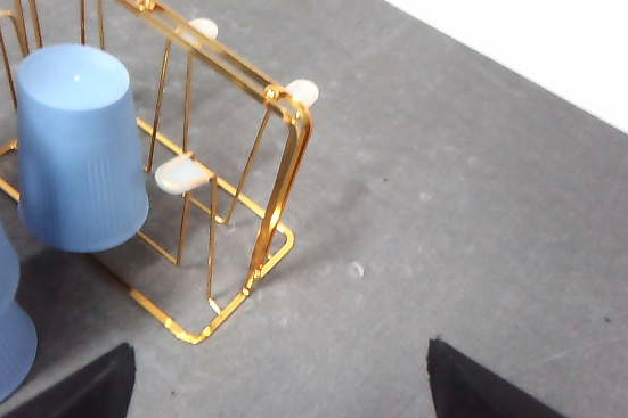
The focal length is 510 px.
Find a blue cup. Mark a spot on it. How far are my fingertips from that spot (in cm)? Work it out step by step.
Where the fingertips would meet: at (285, 358), depth ≈ 12.3 cm
Blue cup: at (83, 202), depth ≈ 30.4 cm
Ahead = object depth - fingertip depth = 30.4 - 12.3 = 18.1 cm
Right of the fingertips ≈ -11.8 cm
Down from the fingertips ≈ -4.9 cm
Total distance = √(ahead² + right² + down²) = √(18.1² + (-11.8)² + (-4.9)²) = 22.2 cm
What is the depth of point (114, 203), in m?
0.314
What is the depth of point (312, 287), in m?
0.405
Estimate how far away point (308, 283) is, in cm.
40.6
